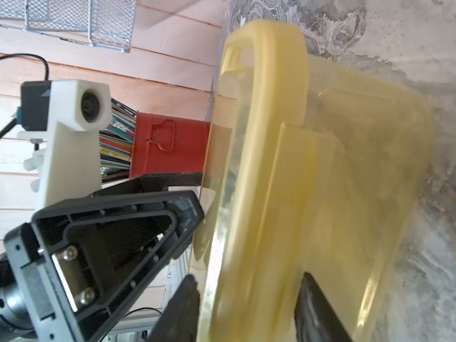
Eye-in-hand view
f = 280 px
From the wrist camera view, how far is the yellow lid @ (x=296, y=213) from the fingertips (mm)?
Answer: 37
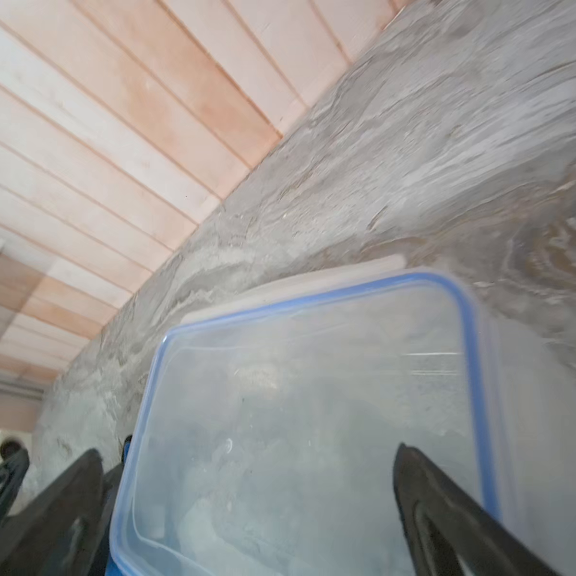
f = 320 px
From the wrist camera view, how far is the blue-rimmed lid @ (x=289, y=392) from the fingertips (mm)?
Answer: 188
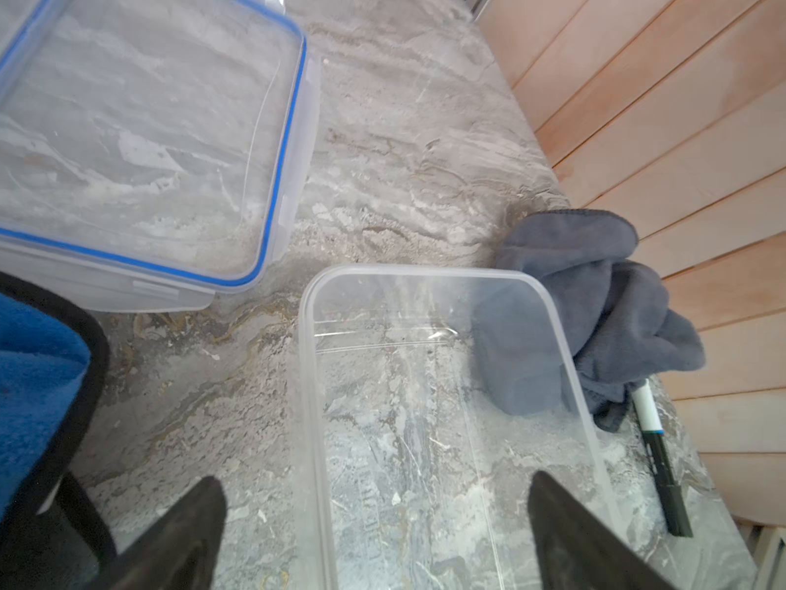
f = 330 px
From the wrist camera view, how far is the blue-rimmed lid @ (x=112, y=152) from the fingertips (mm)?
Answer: 220
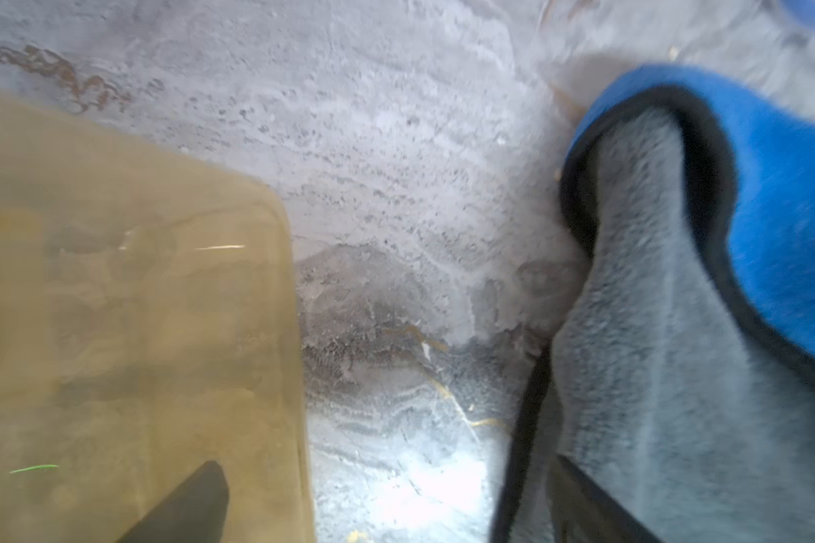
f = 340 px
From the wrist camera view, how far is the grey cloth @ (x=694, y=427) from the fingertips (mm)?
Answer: 108
